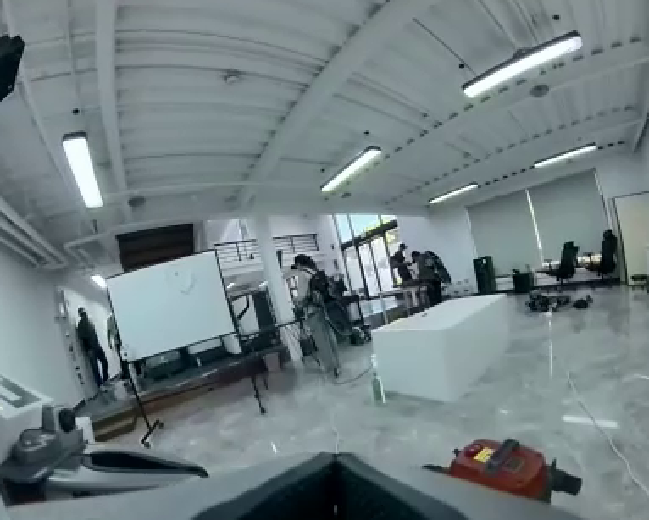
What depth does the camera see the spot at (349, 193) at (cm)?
483 cm
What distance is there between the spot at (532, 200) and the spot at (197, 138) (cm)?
591 cm
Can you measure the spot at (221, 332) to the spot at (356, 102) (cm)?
285 cm
